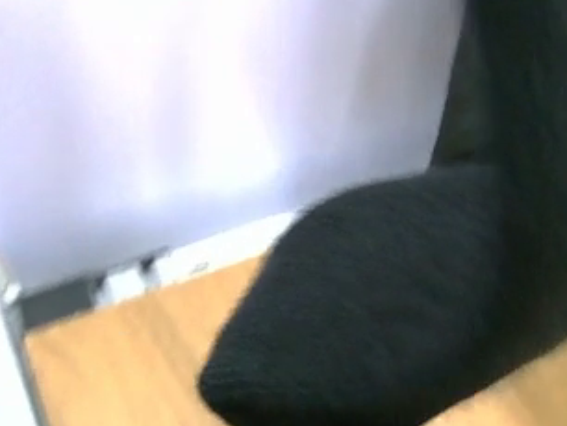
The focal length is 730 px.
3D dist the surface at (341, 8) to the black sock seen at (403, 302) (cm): 35
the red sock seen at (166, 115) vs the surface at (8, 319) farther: no red sock visible
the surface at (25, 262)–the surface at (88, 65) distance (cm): 13
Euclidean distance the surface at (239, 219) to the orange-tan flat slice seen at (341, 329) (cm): not in this picture
